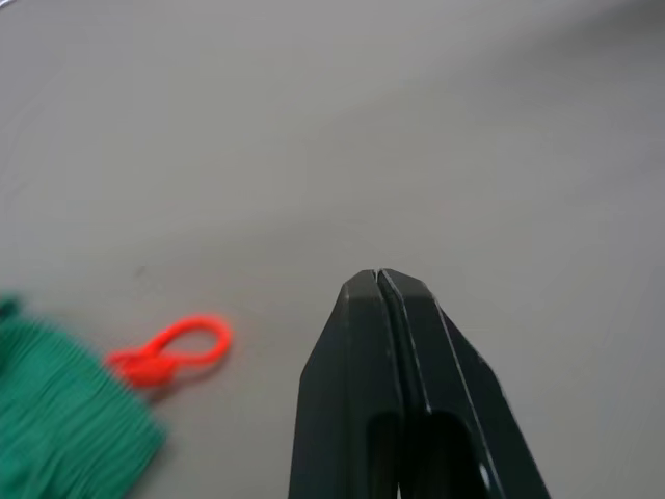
Question: Which one is more distant from the lens: point [395, 335] or the orange drawstring seen at [171, 351]?
[A] the orange drawstring seen at [171, 351]
[B] point [395, 335]
Answer: [A]

Question: How far away does point [406, 336] sit from the point where this was shot?
[A] 96 mm
[B] 66 mm
Answer: [B]

Question: what is distance of point [233, 363] to the camera
[A] 80 mm
[B] 311 mm
[C] 157 mm
Answer: [C]

Question: Determine the distance from point [176, 367] to the orange drawstring seen at [171, 351].
Answer: 7 mm.

Question: How much distance separates the camera from point [222, 341]?
[A] 163 mm
[B] 340 mm
[C] 235 mm
[D] 492 mm
Answer: [A]

